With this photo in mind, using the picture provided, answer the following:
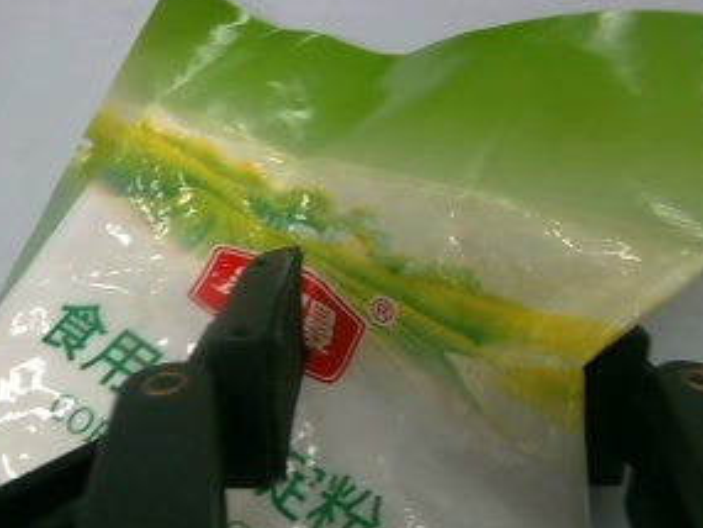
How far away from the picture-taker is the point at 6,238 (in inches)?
6.43

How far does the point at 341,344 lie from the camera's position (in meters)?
0.10

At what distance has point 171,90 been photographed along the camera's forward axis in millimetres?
148

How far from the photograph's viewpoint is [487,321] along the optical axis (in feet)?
0.29

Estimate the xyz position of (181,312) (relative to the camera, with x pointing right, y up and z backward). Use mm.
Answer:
(-34, -10, -108)

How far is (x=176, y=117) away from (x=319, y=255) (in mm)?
63

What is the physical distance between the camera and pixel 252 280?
87 mm

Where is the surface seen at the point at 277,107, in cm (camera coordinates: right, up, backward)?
(-1.7, 3.7, -12.9)

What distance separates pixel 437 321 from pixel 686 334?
0.148 feet

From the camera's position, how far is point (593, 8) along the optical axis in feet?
0.38

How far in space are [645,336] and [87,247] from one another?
114 millimetres

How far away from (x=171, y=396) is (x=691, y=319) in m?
0.09

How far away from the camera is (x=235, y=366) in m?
0.07

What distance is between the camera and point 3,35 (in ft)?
0.63

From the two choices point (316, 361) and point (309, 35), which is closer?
point (316, 361)

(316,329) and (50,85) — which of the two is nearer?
(316,329)

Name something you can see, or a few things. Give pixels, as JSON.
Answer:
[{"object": "green bag", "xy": [494, 176]}]

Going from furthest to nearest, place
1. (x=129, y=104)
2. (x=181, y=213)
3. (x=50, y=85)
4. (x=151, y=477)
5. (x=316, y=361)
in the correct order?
1. (x=50, y=85)
2. (x=129, y=104)
3. (x=181, y=213)
4. (x=316, y=361)
5. (x=151, y=477)
